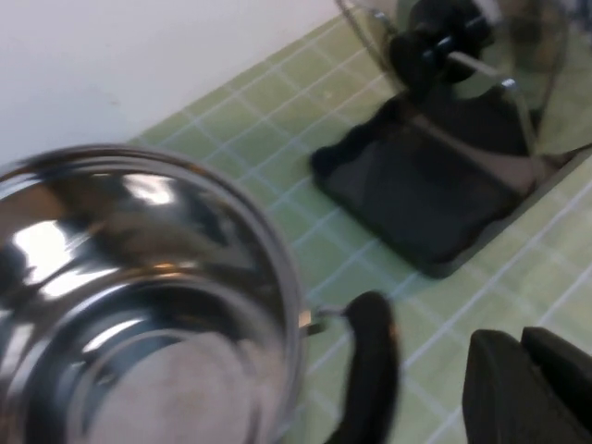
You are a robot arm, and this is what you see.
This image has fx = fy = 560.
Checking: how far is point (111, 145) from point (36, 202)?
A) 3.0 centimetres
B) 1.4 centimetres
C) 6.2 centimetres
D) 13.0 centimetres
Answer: C
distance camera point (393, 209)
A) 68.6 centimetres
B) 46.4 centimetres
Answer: B
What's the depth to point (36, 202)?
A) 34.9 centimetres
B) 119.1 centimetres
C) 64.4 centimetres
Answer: A
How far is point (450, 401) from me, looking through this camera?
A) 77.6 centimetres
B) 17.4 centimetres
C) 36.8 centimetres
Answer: C
